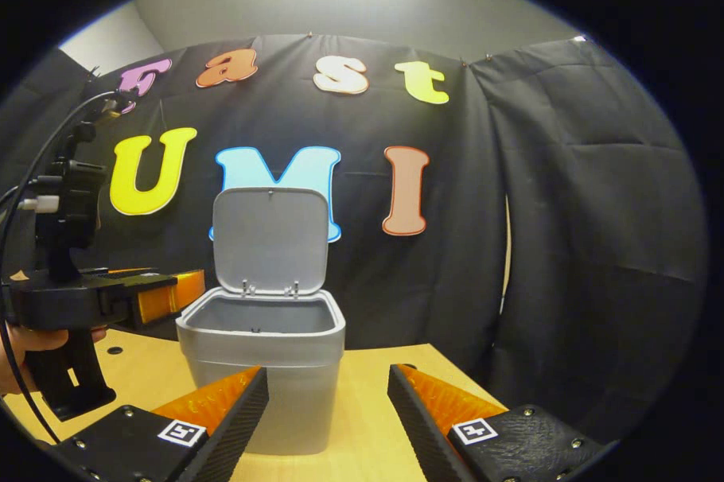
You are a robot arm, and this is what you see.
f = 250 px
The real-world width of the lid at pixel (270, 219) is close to 195 mm.
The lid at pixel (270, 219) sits 398 mm from the camera.
